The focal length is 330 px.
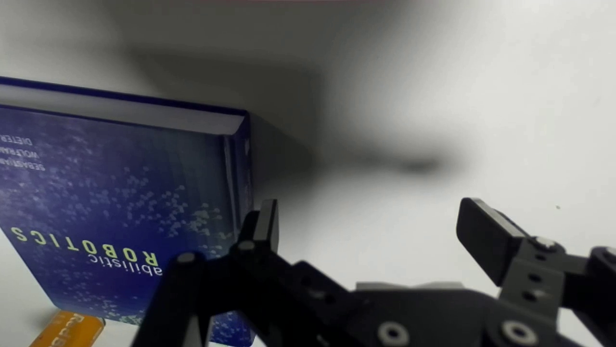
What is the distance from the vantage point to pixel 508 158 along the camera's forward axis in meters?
0.190

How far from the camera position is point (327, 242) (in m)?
0.257

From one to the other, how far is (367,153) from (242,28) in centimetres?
10.1

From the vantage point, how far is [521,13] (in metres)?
0.150

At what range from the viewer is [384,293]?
0.293 feet

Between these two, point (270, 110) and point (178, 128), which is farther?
point (270, 110)

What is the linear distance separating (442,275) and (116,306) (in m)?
0.290

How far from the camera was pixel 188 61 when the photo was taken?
19.2 cm

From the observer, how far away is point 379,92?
0.182 meters

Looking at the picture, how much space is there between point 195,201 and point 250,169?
40 millimetres

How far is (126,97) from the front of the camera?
0.212 meters

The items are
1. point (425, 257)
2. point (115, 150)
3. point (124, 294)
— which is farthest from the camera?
point (124, 294)

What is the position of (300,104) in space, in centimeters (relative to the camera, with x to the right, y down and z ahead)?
(-0.2, -4.1, 19.5)

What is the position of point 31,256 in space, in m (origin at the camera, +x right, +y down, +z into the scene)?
(-0.232, 0.072, 0.282)

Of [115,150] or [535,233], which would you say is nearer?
[115,150]

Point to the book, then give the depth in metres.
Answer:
(116, 193), 0.218 metres

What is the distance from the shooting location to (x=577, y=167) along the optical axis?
0.186 meters

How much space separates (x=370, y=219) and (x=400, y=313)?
158 mm
